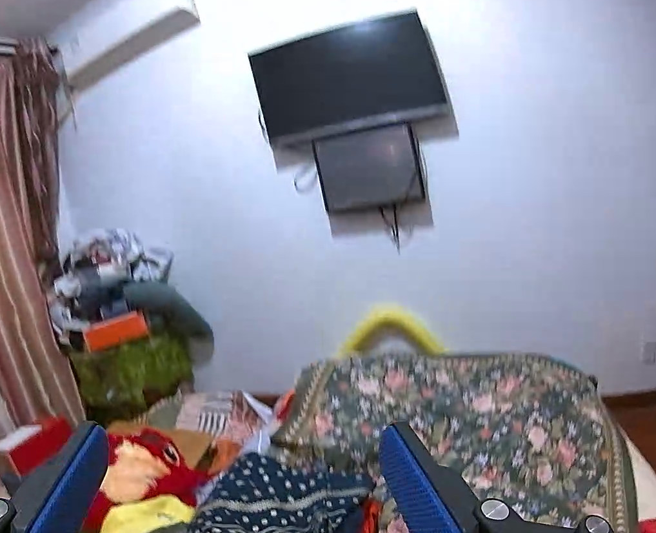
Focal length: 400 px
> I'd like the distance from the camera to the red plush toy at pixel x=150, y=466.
~0.67 m
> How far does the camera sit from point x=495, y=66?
~1.36 m
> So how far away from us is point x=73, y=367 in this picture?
~1.61 m
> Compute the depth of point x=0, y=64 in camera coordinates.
~1.49 m
